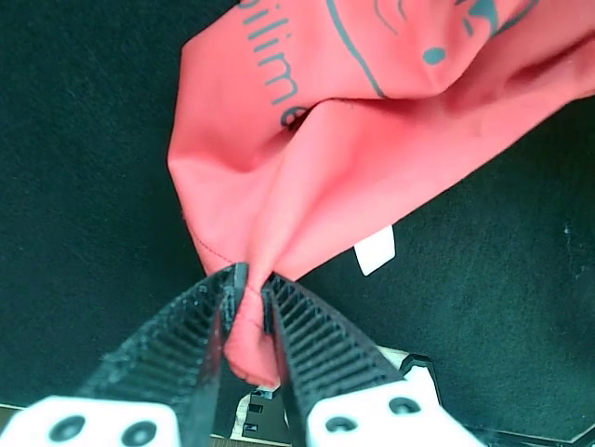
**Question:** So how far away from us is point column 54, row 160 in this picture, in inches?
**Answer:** 9.5 in

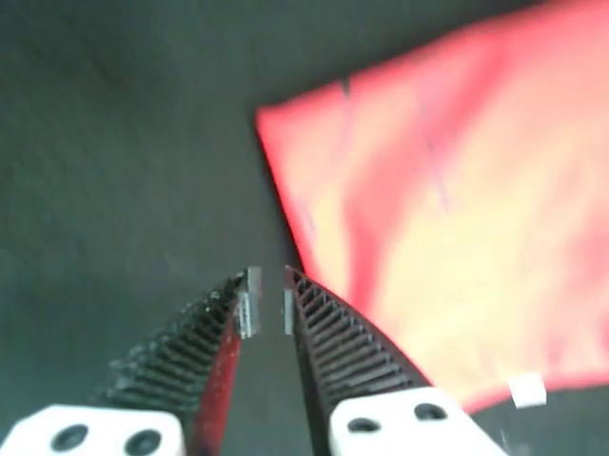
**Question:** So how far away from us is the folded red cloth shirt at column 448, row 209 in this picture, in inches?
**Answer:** 7.8 in

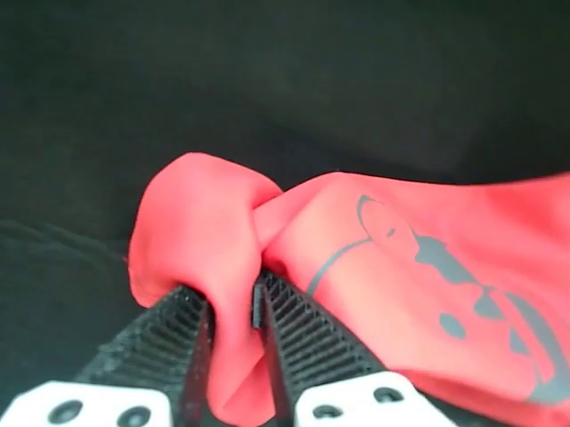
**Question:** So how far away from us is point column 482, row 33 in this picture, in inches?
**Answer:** 7.3 in

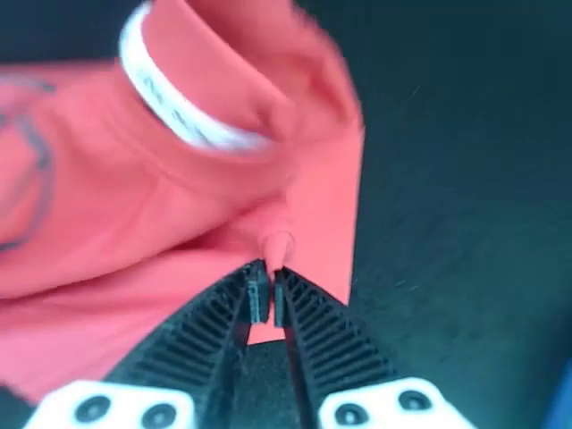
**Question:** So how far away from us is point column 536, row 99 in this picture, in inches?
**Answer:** 8.2 in

